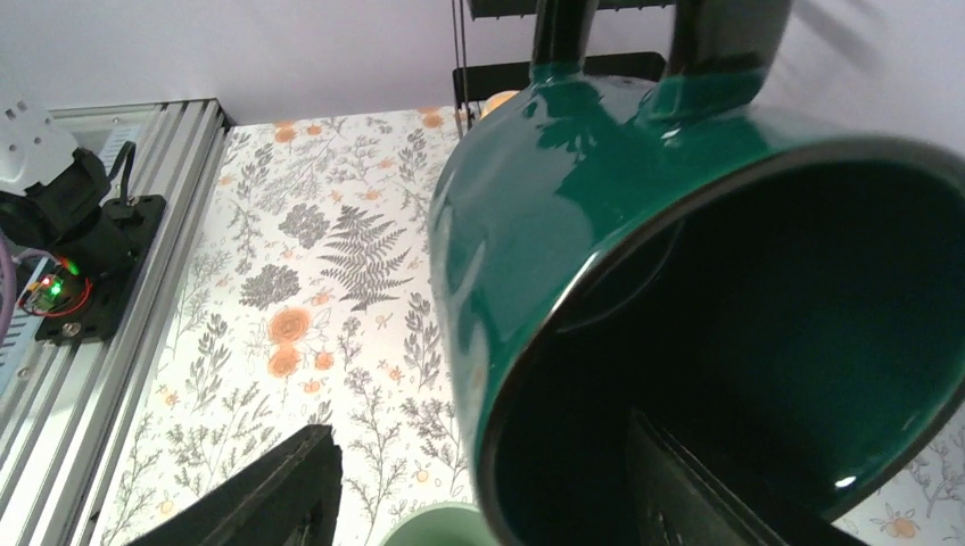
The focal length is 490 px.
How far across, left or right, is the dark teal mug from the jaws?
a. 2 inches left
b. 2 inches right
=> b. 2 inches right
camera image wise should i go up or down to be aiming at the dark teal mug
a. down
b. up
=> b. up
From the fingertips, how far forward (along the gripper axis) is the dark teal mug?
a. 2 inches
b. 1 inch
=> a. 2 inches
